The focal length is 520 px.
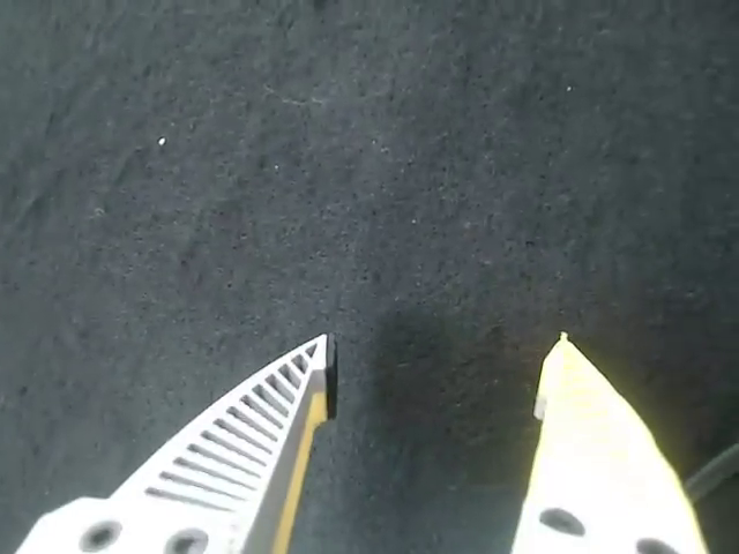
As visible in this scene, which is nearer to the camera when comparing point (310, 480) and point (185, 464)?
point (185, 464)

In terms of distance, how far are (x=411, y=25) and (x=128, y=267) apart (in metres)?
0.107

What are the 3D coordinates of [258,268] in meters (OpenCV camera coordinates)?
(-0.028, -0.001, 0.147)

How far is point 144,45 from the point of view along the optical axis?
16.1cm

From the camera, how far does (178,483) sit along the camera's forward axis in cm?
8.6

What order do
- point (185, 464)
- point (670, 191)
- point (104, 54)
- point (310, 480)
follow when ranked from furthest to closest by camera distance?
point (104, 54)
point (310, 480)
point (670, 191)
point (185, 464)

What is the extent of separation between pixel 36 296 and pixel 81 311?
1.8cm

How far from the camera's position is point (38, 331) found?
16.7 cm

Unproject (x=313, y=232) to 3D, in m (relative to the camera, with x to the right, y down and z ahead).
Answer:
(-0.012, -0.010, 0.143)

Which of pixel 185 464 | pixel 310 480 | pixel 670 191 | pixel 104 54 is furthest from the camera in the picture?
pixel 104 54

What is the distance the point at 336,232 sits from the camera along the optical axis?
141 mm

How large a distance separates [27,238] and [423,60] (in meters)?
0.136

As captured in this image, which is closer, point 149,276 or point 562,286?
point 562,286

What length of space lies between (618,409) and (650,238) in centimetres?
4.6

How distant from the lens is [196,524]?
7.6 cm

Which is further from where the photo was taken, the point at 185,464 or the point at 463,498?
the point at 463,498

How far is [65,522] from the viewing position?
0.247 ft

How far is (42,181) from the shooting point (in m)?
0.170

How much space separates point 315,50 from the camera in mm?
145

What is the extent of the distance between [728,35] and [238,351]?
5.64 inches

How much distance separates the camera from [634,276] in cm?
12.1

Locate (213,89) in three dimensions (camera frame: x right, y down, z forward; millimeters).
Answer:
(-42, -53, 154)

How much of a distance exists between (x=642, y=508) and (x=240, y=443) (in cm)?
6.4
